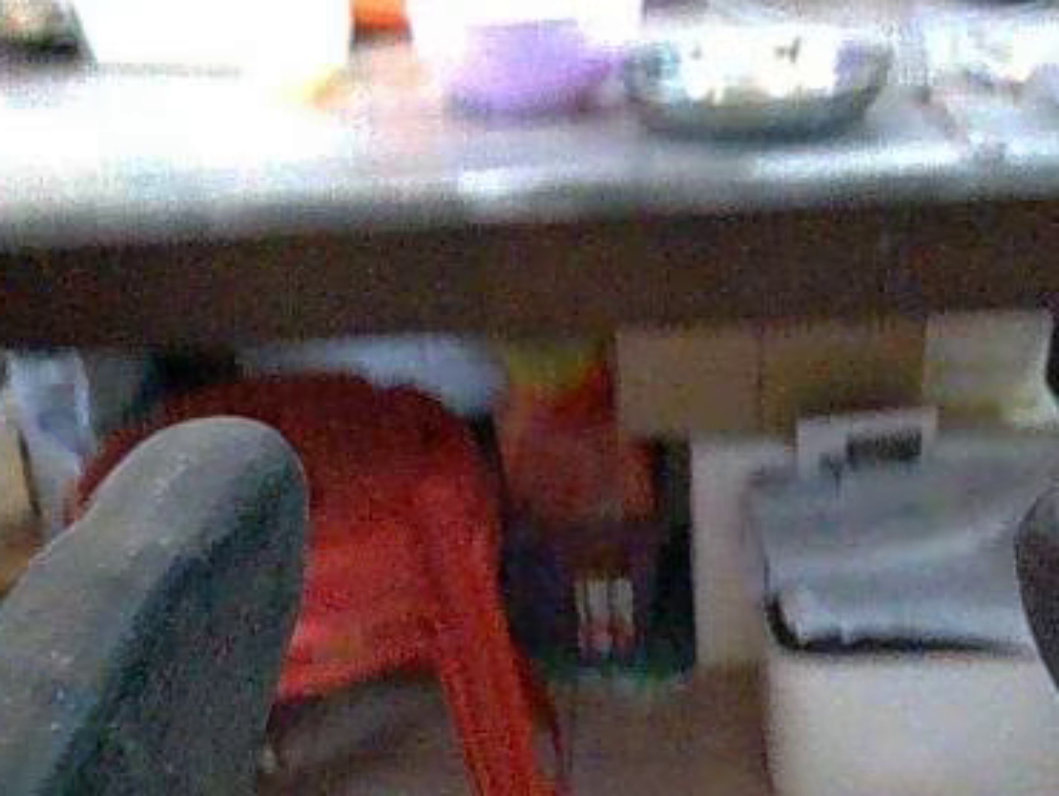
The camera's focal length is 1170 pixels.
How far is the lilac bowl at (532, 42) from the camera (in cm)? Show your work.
Actual size ≈ 12.6 cm
Edge pixels: (417, 47), (635, 38)
Apparent size = √((635 − 417)² + (47 − 38)²) = 218 px
Depth = focal length × actual size ÷ apparent size = 1170 × 12.6 ÷ 218 = 67.6 cm
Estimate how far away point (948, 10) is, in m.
0.908
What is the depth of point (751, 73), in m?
0.687
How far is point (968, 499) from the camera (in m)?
1.069
